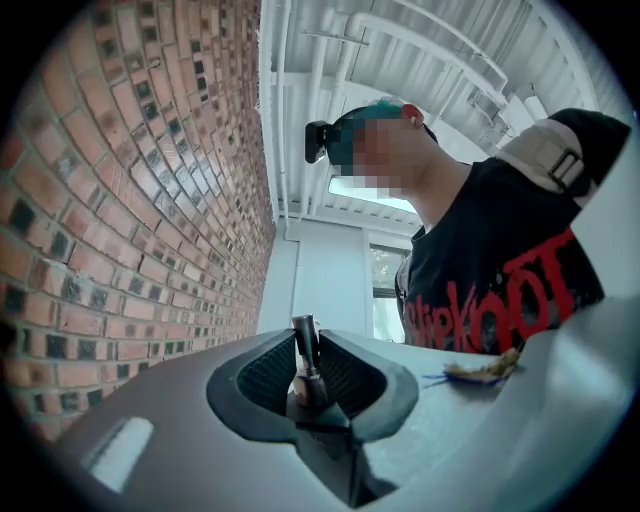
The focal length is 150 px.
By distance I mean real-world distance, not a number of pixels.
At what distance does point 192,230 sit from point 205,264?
0.184m

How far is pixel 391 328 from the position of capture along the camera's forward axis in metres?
2.201

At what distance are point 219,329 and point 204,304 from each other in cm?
24.9

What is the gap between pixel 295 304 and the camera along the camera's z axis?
1.780 m

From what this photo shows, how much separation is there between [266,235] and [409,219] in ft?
7.621

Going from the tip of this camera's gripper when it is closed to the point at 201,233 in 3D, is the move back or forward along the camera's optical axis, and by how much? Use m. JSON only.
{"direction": "forward", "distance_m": 0.432}

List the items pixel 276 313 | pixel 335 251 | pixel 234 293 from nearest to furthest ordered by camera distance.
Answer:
1. pixel 234 293
2. pixel 276 313
3. pixel 335 251

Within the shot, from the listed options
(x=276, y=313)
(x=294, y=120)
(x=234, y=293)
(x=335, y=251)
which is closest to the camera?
(x=234, y=293)

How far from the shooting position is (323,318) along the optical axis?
1772 mm

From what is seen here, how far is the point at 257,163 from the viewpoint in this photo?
39.29 inches

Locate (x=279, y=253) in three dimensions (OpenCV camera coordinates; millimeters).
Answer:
(-595, -1, 2026)

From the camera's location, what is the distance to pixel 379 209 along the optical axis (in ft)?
7.485

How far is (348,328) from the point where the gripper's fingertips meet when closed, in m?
1.914

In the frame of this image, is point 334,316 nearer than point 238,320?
No

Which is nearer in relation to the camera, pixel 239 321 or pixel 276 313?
pixel 239 321

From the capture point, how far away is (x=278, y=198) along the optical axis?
6.733 ft

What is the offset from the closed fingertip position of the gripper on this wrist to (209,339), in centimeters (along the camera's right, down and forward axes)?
(-60.8, 40.4, 51.5)

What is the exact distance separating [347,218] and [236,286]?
1.832 m

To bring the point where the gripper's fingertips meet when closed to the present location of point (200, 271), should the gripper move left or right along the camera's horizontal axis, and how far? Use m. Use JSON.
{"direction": "left", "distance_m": 0.552}

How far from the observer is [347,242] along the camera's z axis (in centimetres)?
225.7

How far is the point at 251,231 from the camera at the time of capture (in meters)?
1.153

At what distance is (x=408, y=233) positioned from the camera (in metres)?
2.400

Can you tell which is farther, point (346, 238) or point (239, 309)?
point (346, 238)

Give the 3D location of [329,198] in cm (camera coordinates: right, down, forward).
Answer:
(10.1, -82.2, 216.7)

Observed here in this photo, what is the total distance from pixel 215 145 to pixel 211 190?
0.202m

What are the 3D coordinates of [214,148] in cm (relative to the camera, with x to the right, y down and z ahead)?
(-46.7, -45.4, 48.9)

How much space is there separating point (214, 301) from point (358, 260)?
1849 millimetres
